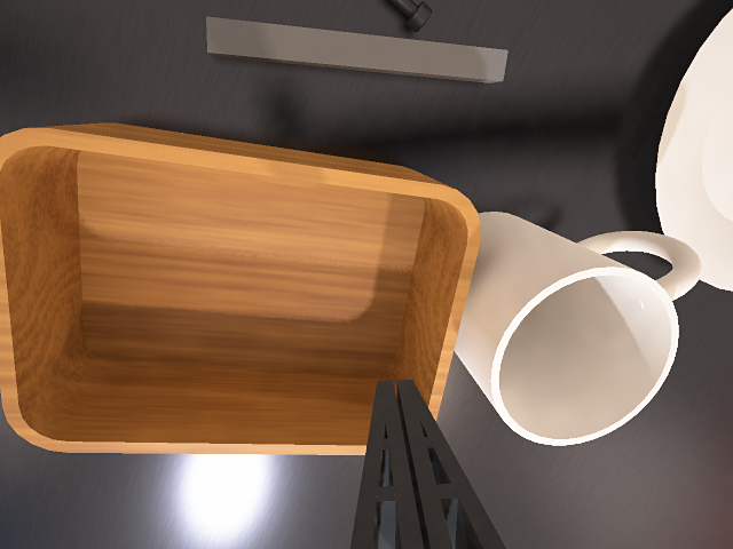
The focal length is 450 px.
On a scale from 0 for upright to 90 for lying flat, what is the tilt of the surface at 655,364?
approximately 0°
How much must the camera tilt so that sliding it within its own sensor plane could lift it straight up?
approximately 68°
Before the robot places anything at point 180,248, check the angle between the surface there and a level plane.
approximately 0°
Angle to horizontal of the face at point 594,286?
approximately 90°
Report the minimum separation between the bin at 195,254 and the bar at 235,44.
approximately 0.034 m
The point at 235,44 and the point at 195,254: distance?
approximately 0.097 m
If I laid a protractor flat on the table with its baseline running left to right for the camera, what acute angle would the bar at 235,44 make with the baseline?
approximately 4°
